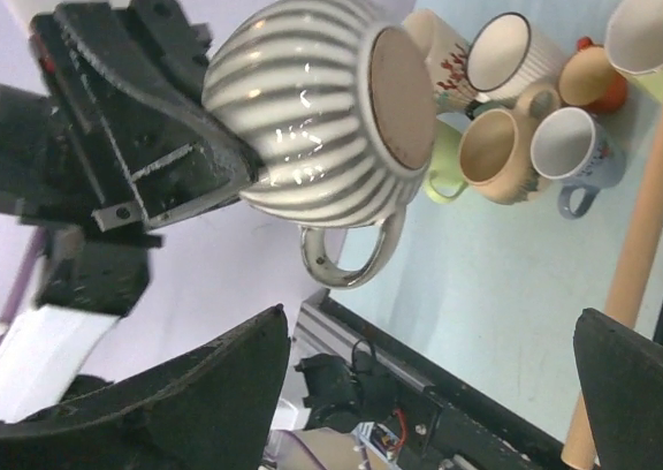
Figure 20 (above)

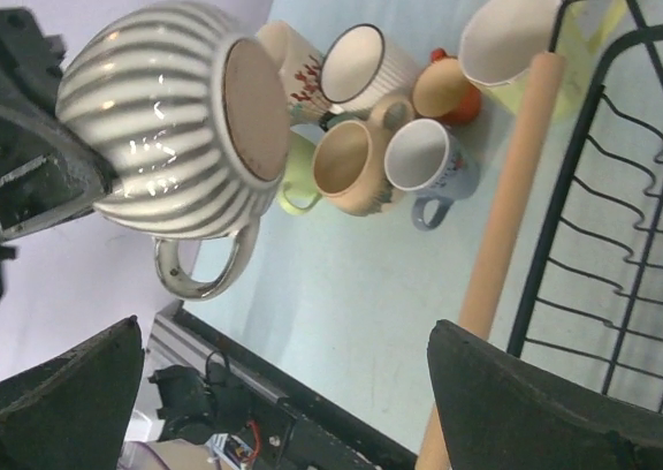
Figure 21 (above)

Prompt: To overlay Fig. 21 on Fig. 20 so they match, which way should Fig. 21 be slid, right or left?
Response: Right.

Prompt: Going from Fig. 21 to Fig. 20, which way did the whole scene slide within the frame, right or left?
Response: Right.

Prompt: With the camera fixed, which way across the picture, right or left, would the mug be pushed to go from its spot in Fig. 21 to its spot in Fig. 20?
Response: Right.

